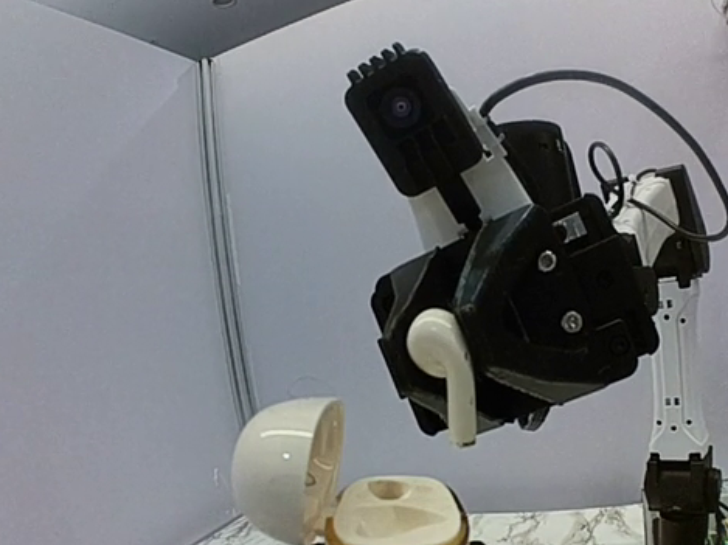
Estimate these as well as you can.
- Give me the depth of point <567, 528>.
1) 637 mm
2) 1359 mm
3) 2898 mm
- 1
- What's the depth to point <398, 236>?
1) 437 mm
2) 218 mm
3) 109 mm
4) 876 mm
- 4
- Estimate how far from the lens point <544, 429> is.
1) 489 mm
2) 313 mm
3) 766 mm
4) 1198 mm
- 3
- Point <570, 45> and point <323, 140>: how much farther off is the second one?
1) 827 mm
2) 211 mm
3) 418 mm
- 2
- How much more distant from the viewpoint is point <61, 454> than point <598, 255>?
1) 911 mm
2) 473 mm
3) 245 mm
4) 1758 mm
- 2
